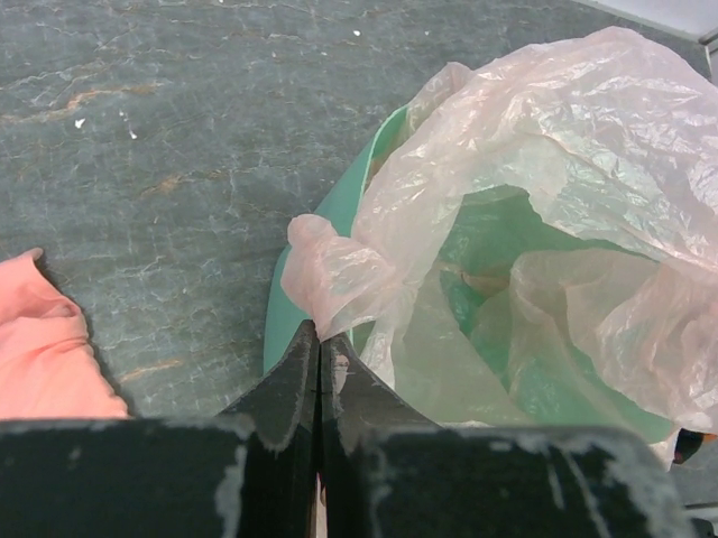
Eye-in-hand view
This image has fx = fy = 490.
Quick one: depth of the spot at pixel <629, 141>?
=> Approx. 211 millimeters
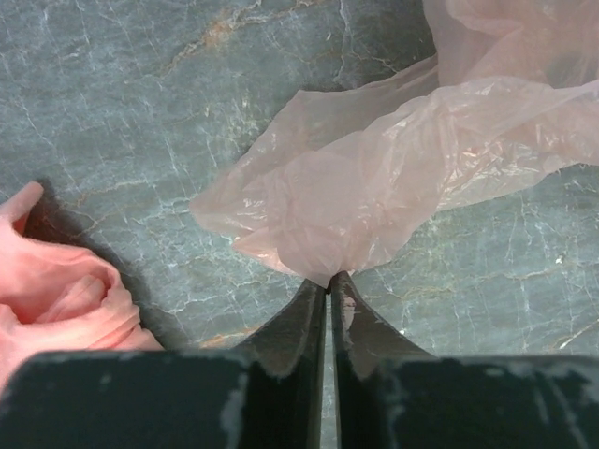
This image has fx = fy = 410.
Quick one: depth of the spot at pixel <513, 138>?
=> Approx. 162 millimeters
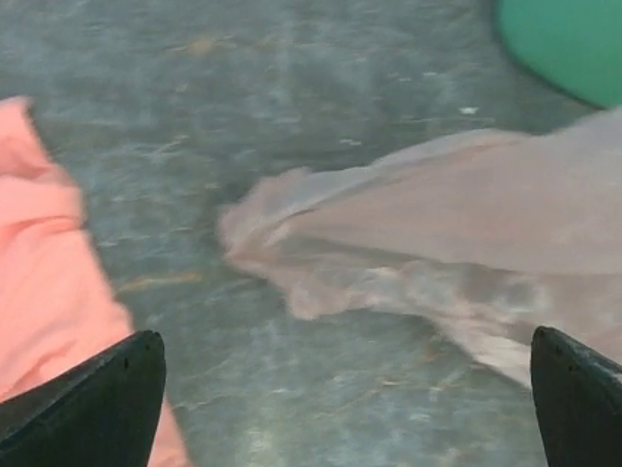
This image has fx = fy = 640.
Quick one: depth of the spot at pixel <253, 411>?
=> Approx. 426 millimeters
